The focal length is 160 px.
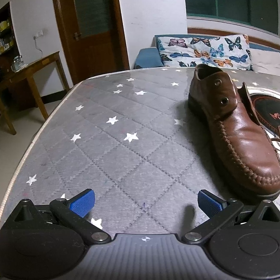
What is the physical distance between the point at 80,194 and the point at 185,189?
0.385 ft

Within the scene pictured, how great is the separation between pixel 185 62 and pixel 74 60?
1552 millimetres

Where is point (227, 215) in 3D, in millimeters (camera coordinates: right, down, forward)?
(49, 41, 72)

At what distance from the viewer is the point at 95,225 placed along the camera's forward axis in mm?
156

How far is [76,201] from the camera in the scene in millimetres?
109

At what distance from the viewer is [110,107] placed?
0.357 m

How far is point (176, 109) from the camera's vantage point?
0.312 metres

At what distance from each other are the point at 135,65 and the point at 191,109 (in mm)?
1068

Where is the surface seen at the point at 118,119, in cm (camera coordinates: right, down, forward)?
(-4.3, -4.0, 31.1)

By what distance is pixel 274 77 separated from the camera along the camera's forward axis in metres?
0.474

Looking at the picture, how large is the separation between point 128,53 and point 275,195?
7.089ft

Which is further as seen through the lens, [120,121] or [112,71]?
[112,71]

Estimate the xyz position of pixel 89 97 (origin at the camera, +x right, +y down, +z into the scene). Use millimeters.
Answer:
(-140, -120, 424)

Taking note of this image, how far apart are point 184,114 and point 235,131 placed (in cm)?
14.0

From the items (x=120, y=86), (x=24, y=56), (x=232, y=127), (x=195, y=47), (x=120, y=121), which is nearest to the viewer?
(x=232, y=127)

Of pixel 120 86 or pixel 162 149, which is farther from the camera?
pixel 120 86

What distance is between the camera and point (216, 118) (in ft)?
0.601

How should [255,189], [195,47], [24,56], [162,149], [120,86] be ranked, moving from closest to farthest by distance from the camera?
[255,189] < [162,149] < [120,86] < [195,47] < [24,56]

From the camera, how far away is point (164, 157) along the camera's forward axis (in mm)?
219

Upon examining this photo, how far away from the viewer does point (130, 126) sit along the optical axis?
0.937 feet

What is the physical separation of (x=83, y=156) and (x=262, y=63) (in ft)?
7.535

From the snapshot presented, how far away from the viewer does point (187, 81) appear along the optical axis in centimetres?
42.7

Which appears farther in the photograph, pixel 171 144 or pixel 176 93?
pixel 176 93
